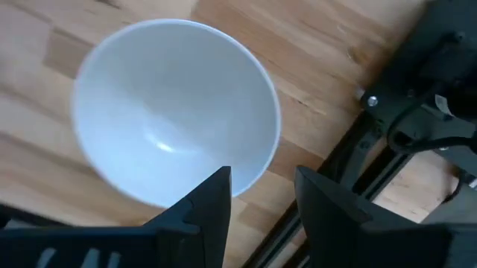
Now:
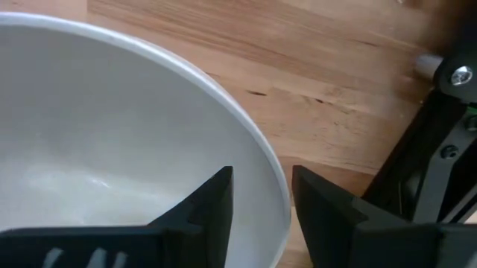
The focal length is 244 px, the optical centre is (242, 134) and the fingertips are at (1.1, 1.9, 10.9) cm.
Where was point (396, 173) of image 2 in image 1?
[336, 158]
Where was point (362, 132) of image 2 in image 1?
[321, 127]
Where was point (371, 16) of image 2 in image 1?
[335, 61]
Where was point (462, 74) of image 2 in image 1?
[373, 100]
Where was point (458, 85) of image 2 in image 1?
[371, 106]
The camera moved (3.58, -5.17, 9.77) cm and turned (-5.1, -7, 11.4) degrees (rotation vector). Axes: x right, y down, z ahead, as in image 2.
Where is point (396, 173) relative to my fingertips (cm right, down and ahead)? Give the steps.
Match in image 1: (336, 158)
Lens distortion: small
Corrected for the turn = (336, 158) rotated by (5.1, 7, -11.4) degrees = (373, 114)
Disparity in y = 114 - 173 = -59 px
Pixels from centre = 114 - 134 = -20 px
Depth = (focal length * move down - pixels from centre * move ahead) / disparity = (244 * (-5.17) - (-20) * 9.77) / (-59) = (-1261.48 - (-195.4)) / (-59) = -1066.08 / (-59) = 18.1 cm
Right of the camera = (x - centre x) * depth / focal length = (396 - 242) * 18.1 / 244 = 11.4 cm
Down from the camera = (y - centre y) * depth / focal length = (173 - 134) * 18.1 / 244 = 2.9 cm
From the fingertips = (right, down, depth) - fingertips = (11.4, 2.9, 18.1) - (1.1, 1.9, 10.9) = (10.3, 1.0, 7.2) cm
If I closed now, would that point be between the fingertips? no
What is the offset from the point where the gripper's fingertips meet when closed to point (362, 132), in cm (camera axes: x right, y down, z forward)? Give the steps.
Match in image 1: (321, 127)
Lens distortion: small
Corrected for the turn = (321, 127) rotated by (5.1, 7, -11.4) degrees = (351, 85)
Disparity in y = 85 - 132 = -47 px
Pixels from centre = 85 - 134 = -49 px
Depth = (focal length * move down - pixels from centre * move ahead) / disparity = (244 * (-5.17) - (-49) * 9.77) / (-47) = (-1261.48 - (-478.73)) / (-47) = -782.75 / (-47) = 16.7 cm
Right of the camera = (x - centre x) * depth / focal length = (362 - 242) * 16.7 / 244 = 8.2 cm
Down from the camera = (y - centre y) * depth / focal length = (132 - 134) * 16.7 / 244 = -0.1 cm
From the fingertips = (right, down, depth) - fingertips = (8.2, -0.1, 16.7) - (1.1, 1.9, 10.9) = (7.1, -2.0, 5.8) cm
If I closed now, would that point be between the fingertips? no
